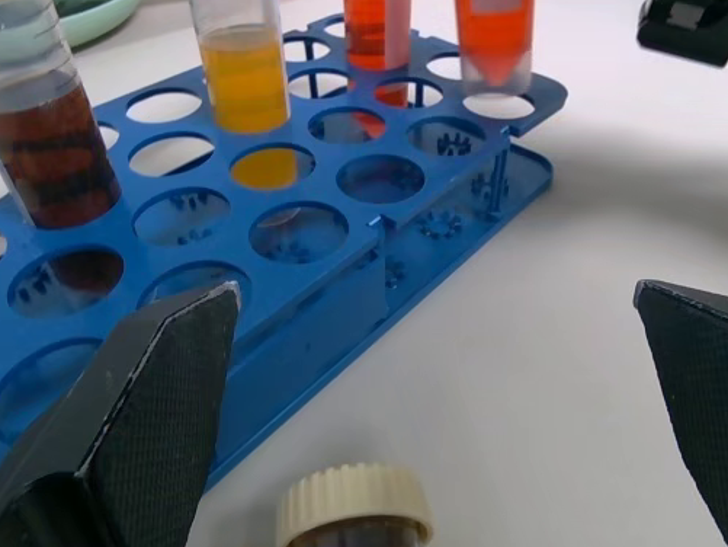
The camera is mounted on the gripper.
Q1. Tell me the distance from the camera to the point at (66, 146).
A1. Somewhere near 15.6cm.

Q2. Is it the point at (305, 22) or the point at (674, 262) that's farther from the camera?
A2. The more distant is the point at (305, 22).

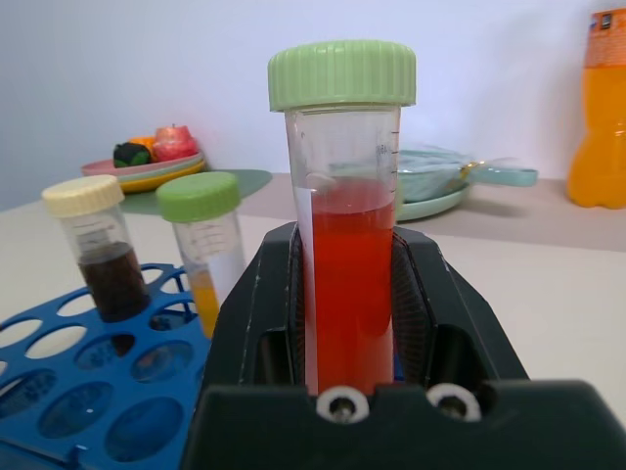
Q3. Tell me the distance from the camera to the point at (217, 286).
A3. Somewhere near 15.9cm.

Q4. Is it the point at (360, 304) or the point at (104, 415) that's farther from the camera?
A4. The more distant is the point at (104, 415).

